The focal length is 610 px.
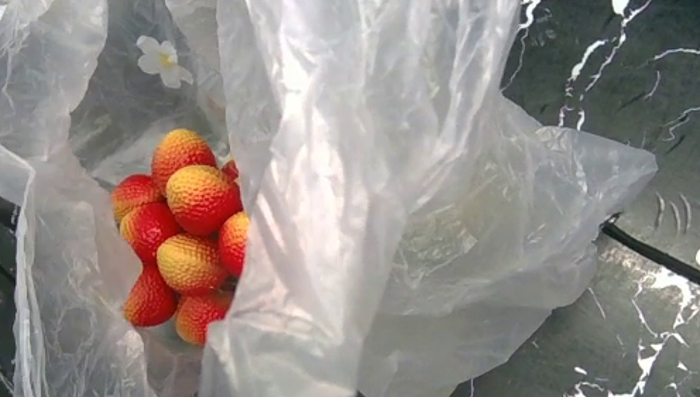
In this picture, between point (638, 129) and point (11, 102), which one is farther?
point (638, 129)

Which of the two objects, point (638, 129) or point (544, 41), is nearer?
point (638, 129)

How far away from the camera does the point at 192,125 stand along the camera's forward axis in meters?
0.341

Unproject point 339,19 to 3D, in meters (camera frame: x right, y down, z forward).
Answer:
(-0.002, -0.029, 0.101)

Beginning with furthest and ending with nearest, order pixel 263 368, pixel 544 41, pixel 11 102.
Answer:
pixel 544 41 → pixel 11 102 → pixel 263 368

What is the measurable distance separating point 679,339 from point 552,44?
0.174m

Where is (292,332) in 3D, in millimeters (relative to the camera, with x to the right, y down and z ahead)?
(-8, 19, 86)

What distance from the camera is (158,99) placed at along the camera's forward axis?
0.332 meters

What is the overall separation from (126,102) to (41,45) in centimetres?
5.4

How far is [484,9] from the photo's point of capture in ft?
0.363

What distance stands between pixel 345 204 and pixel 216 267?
0.250m

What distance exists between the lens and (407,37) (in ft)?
0.343

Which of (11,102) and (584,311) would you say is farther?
(584,311)

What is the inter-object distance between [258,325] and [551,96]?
31.3 centimetres

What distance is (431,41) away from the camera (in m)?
0.106

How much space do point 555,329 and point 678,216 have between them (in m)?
0.084

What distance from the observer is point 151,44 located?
0.312 metres

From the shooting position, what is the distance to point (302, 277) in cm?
8.9

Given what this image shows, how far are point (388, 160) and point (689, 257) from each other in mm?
281

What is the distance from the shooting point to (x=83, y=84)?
0.298m

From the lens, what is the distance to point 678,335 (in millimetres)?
317

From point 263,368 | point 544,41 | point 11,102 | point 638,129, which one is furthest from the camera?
point 544,41

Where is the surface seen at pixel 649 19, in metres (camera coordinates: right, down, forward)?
(0.161, -0.096, 0.356)
